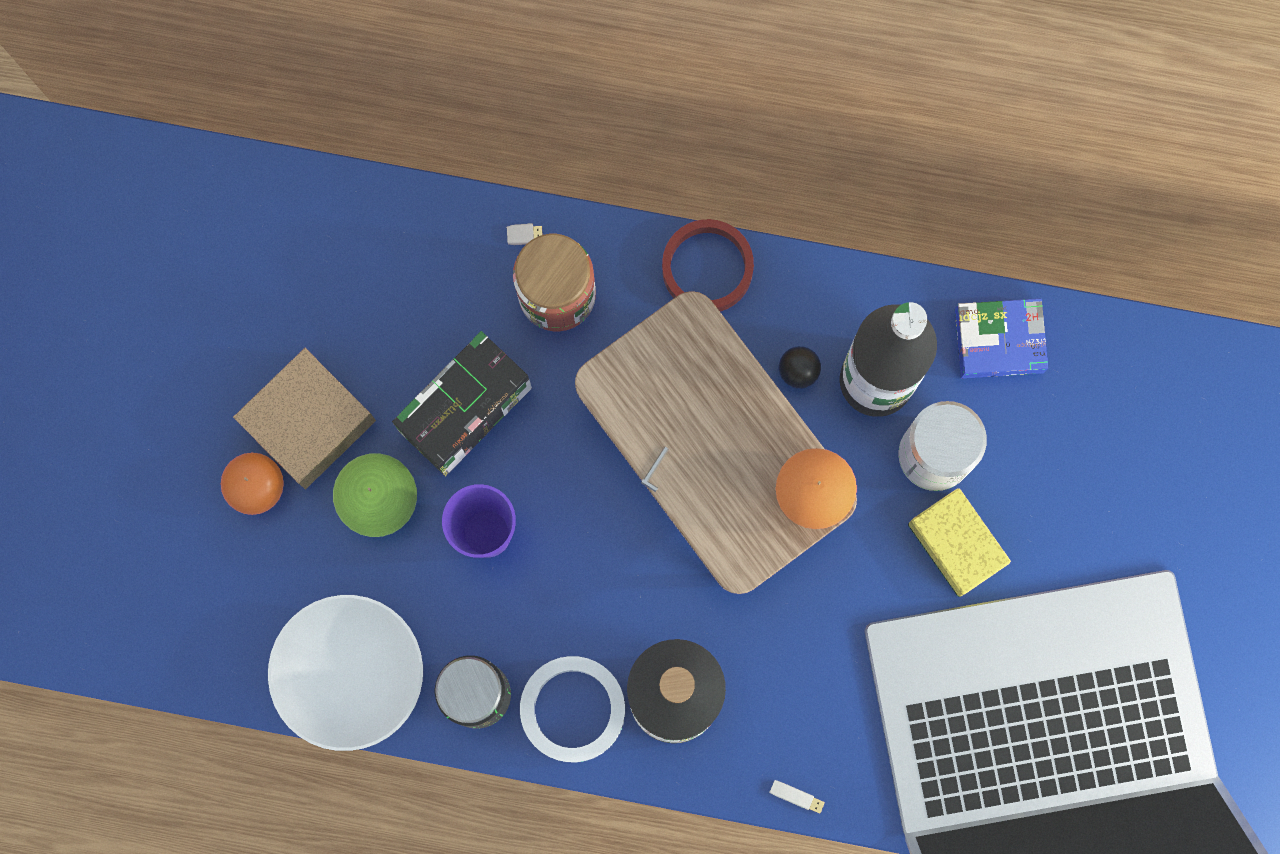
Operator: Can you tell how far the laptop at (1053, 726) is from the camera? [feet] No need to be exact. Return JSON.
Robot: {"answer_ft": 7}
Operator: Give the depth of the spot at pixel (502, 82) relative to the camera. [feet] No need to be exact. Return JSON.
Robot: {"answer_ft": 8}
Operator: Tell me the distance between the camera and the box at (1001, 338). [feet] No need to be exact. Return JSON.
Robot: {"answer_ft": 7}
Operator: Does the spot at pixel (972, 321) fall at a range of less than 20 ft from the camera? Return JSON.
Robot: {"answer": true}
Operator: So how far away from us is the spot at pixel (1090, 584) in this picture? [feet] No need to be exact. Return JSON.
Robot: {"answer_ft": 7}
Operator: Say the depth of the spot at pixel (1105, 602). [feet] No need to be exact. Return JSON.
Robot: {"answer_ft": 7}
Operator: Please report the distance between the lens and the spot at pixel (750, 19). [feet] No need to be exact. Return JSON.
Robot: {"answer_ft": 7}
